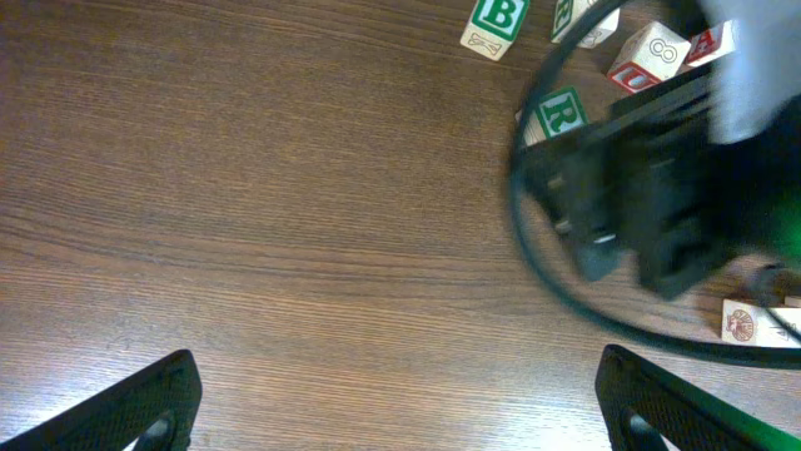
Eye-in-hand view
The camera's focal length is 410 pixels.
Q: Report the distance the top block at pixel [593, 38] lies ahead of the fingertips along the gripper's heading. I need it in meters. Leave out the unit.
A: 0.226
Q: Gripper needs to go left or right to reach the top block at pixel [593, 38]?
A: right
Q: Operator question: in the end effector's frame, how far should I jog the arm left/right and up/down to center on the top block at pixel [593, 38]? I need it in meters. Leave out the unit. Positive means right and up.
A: 0.129, 0.067
